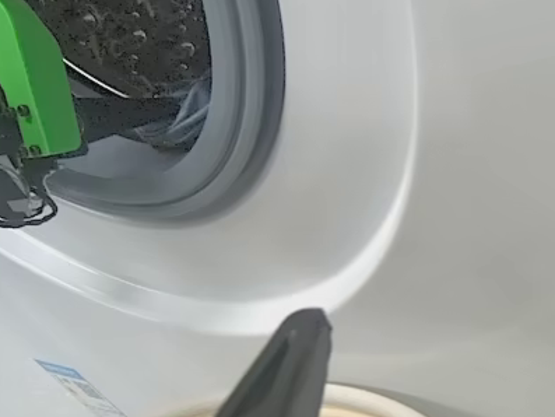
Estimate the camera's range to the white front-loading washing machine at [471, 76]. 21.7 cm
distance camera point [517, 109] 21.4 cm
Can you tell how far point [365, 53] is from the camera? 26.0 cm
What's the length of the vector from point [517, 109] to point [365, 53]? 6.9 cm
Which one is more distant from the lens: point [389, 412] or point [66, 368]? Point [66, 368]
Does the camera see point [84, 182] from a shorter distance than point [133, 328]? Yes
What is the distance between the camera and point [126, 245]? 48.4 cm
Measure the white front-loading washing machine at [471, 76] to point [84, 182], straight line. 29.5 cm
